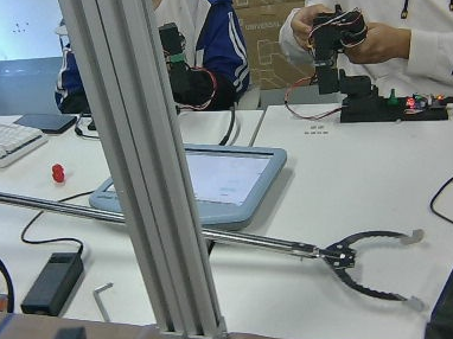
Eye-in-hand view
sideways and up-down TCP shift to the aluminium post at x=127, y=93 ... left 0.076 metres, up 0.064 metres
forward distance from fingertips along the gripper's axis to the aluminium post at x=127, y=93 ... 0.265 metres
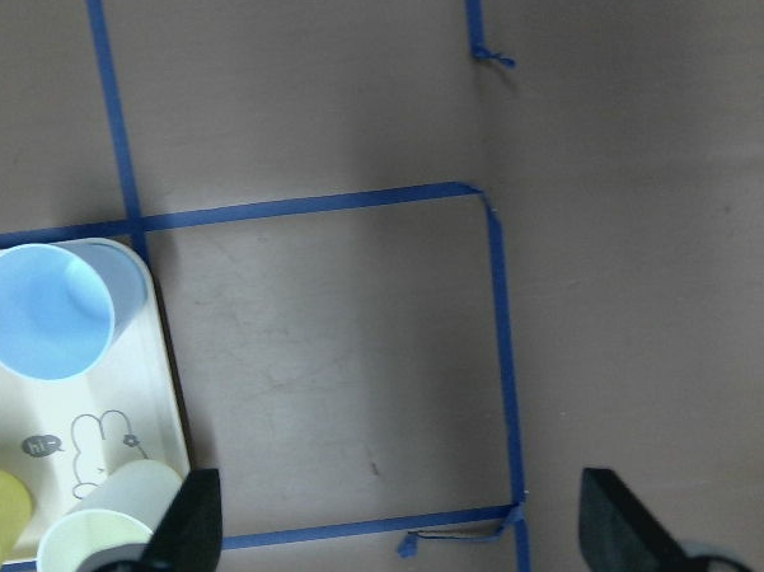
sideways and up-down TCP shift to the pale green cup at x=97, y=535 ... left 0.193 metres, down 0.150 metres
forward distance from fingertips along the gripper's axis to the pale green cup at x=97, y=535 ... 0.222 metres
